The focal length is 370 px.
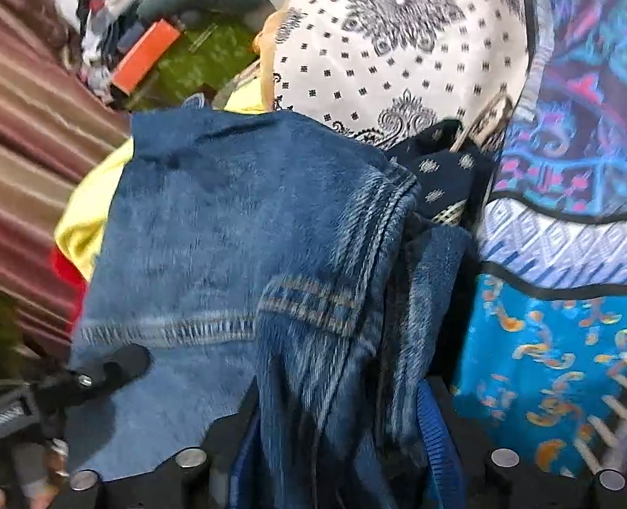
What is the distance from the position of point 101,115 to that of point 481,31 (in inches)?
64.25

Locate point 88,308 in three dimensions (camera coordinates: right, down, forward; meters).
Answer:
(-0.128, 0.027, 0.182)

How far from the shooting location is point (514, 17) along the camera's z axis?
0.723 feet

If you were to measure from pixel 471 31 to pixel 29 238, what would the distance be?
159.0 cm

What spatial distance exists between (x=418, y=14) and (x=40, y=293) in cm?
157.0

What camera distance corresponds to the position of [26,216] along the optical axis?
1194mm

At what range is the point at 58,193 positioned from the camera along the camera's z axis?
1.294 meters

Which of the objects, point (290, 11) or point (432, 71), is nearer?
point (432, 71)

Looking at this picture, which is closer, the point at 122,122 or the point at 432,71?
the point at 432,71

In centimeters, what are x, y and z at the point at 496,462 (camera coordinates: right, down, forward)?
(4.0, 4.5, 6.5)

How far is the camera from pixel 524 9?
21.3 centimetres

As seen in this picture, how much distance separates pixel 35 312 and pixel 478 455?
1628 mm

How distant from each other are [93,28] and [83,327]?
1756 mm

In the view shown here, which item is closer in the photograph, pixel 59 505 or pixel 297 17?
pixel 59 505

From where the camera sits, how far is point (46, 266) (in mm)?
1242

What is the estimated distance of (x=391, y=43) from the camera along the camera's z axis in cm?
27.0

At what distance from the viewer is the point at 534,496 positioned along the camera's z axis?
53 mm

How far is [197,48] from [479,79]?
51.00 inches

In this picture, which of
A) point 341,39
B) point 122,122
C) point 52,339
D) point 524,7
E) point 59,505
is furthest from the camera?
point 122,122

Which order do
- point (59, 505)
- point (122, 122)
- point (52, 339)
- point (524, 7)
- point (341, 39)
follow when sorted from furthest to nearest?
point (122, 122) > point (52, 339) > point (341, 39) > point (524, 7) > point (59, 505)

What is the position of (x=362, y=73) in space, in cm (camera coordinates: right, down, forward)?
(3.8, -15.4, 28.7)

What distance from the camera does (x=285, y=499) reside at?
0.081 m

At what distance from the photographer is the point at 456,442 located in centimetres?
7.6
